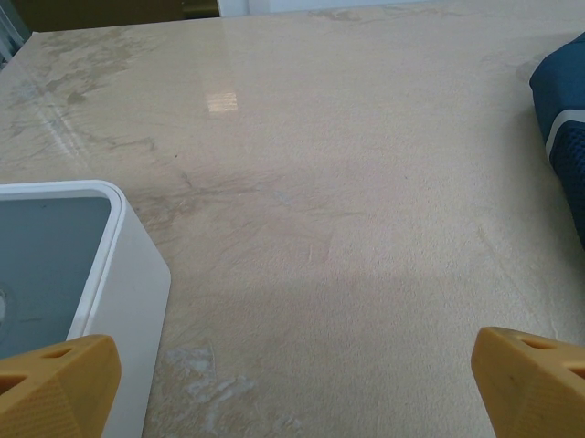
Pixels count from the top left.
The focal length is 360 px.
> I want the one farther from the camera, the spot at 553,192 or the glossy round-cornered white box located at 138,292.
The spot at 553,192 lies farther out.
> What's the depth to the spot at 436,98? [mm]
About 265 mm.
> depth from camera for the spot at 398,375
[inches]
It's roughly 5.9 in from the lens.
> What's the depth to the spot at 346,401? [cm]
14.5 cm or so.
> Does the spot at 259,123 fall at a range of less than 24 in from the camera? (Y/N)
Y
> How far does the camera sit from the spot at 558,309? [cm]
That's 16.2 cm.
